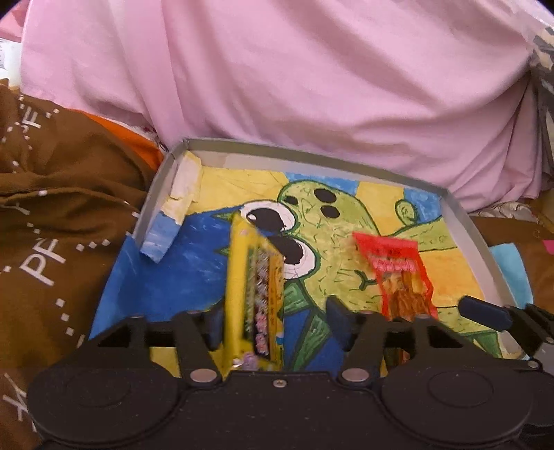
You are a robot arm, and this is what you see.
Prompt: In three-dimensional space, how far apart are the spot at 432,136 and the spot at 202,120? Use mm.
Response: about 278 millimeters

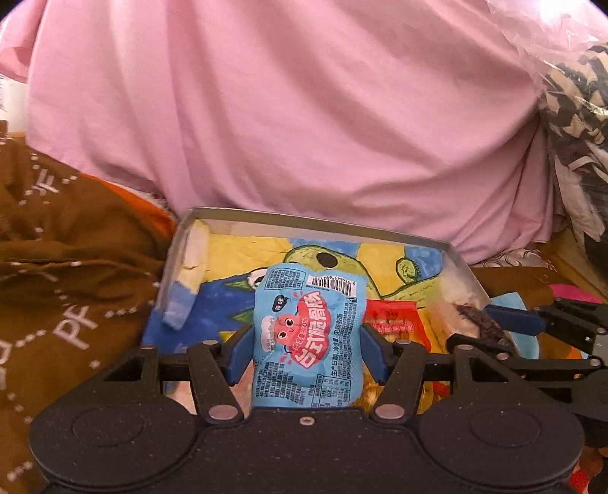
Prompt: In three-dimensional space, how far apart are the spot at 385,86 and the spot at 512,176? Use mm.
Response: about 295 millimeters

